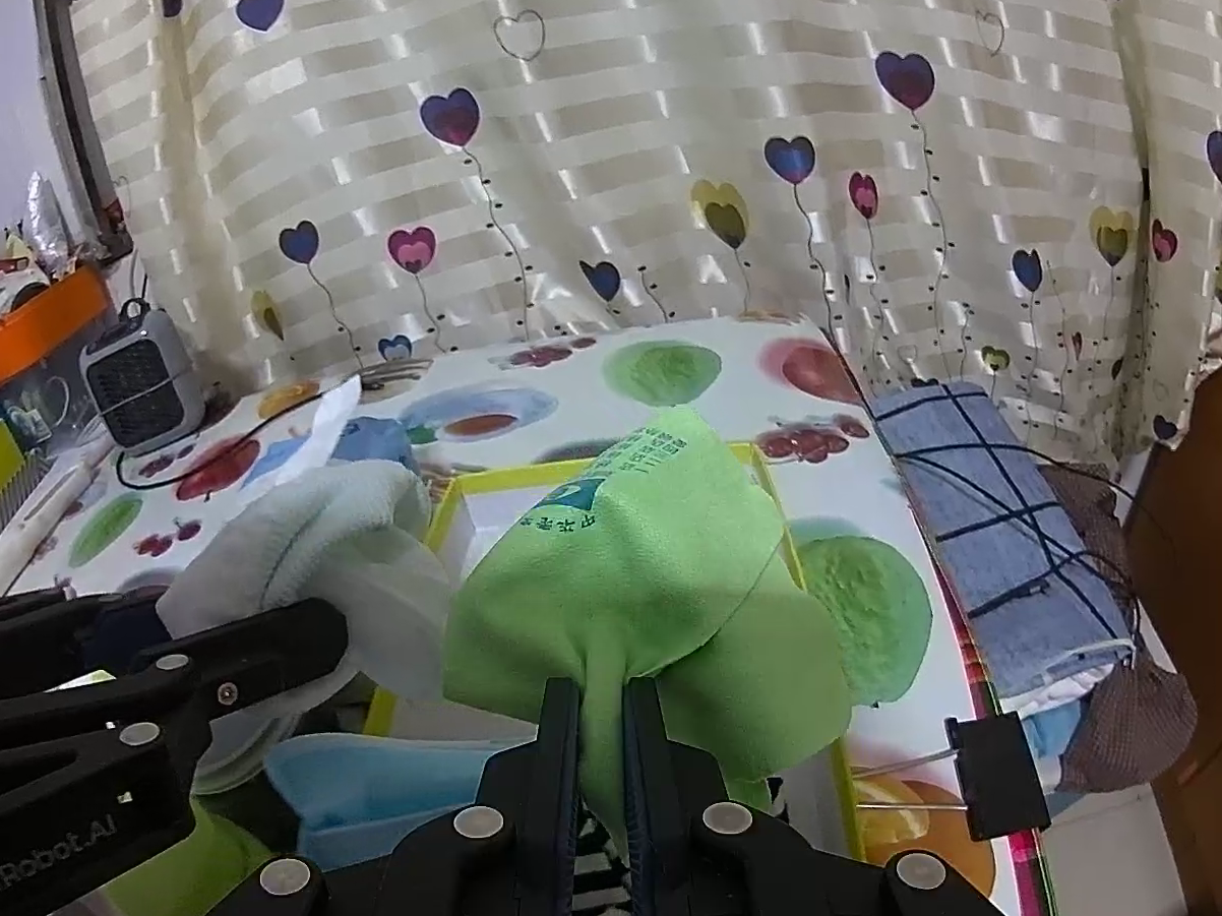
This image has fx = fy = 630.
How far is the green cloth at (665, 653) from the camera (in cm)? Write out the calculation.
Real size ≈ 7.3 cm
Edge pixels: (530, 511), (776, 771)
Apparent size = √((776 - 530)² + (771 - 511)²) = 358 px
Distance = focal length × real size / apparent size = 630 × 7.3 / 358 = 12.8 cm
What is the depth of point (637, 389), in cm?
41.4
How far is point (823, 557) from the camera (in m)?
0.270
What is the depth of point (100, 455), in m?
0.601
